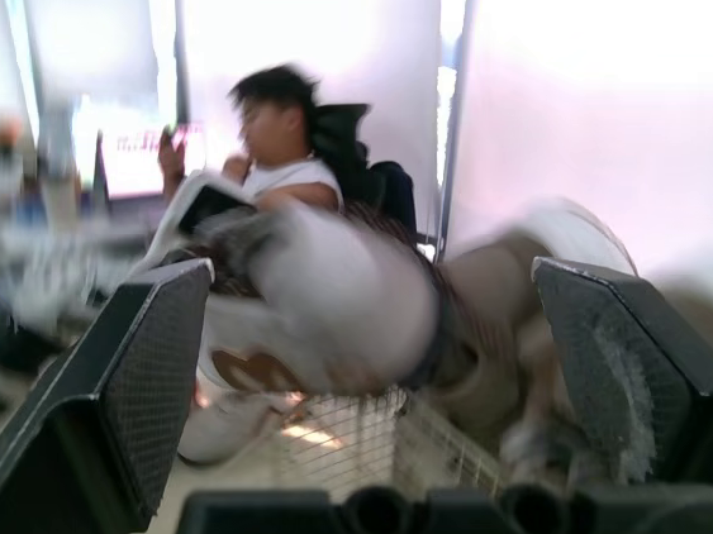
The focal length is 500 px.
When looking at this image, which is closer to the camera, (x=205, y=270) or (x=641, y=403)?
(x=641, y=403)

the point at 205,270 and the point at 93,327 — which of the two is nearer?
the point at 93,327

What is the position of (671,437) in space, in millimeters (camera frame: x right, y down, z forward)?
(40, 22, 65)

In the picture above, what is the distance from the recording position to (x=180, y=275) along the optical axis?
0.282 ft

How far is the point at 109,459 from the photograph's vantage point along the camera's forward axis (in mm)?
63

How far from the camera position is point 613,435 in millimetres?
76

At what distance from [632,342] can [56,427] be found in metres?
0.077

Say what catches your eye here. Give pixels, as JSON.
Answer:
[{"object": "seated person", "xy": [271, 141]}]

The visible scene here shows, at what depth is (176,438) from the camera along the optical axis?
8.2cm

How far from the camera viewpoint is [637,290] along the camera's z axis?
0.250 ft

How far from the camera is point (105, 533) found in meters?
0.067

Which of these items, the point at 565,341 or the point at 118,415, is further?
the point at 565,341

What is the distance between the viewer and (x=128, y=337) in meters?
0.067

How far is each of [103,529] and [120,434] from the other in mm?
14

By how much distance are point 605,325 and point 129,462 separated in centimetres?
7.2

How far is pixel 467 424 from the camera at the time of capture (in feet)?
0.901

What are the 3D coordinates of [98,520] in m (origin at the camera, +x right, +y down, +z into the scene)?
(-0.034, 0.034, 0.065)
